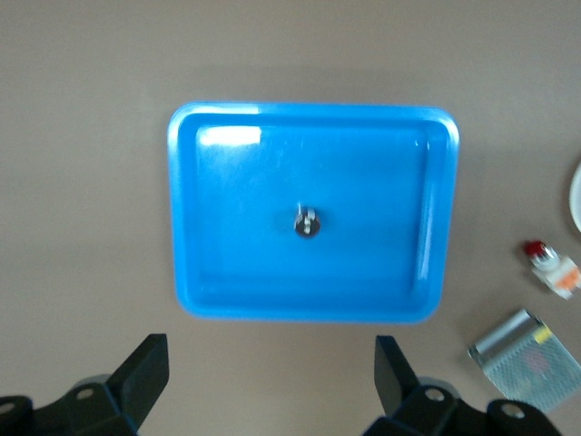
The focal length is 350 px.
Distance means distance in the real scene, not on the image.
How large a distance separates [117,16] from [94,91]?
8.8 cm

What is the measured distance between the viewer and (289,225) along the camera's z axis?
0.452 m

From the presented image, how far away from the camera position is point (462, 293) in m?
0.473

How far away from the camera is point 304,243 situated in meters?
0.457

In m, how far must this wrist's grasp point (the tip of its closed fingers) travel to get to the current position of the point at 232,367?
0.369

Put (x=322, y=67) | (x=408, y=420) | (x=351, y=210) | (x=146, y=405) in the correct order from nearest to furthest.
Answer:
(x=408, y=420)
(x=146, y=405)
(x=322, y=67)
(x=351, y=210)

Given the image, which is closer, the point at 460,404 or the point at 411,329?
the point at 460,404

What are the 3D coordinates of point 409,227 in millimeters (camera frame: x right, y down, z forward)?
(150, 7, 453)

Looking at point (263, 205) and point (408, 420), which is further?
point (263, 205)

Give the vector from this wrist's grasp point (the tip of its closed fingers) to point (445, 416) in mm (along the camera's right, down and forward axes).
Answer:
(52, -9, -69)

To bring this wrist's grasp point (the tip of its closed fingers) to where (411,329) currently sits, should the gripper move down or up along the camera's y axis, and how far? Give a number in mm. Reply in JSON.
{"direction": "down", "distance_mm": 86}

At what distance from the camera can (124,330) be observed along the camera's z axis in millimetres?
483

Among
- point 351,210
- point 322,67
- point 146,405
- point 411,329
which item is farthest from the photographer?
point 411,329

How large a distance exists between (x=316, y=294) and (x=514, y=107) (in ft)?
1.106

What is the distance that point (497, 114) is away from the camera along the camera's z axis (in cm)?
42.2

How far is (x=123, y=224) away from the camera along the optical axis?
450mm

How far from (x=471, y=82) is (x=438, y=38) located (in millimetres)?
65

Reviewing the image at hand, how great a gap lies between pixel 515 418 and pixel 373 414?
48.5 centimetres

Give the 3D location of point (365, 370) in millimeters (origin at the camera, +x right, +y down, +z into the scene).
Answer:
(102, 211, 498)

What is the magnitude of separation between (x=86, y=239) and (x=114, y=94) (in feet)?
0.616

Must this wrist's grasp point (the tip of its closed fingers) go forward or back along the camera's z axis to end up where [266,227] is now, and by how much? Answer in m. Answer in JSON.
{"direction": "forward", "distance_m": 0.288}

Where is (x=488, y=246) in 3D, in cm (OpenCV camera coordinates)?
(25.6, 3.2, 45.9)

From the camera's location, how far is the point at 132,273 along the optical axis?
465 millimetres

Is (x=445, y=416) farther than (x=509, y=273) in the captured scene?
No

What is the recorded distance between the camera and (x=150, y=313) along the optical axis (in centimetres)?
47.7

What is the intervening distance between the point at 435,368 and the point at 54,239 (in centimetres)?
54.7

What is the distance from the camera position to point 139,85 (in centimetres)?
41.4
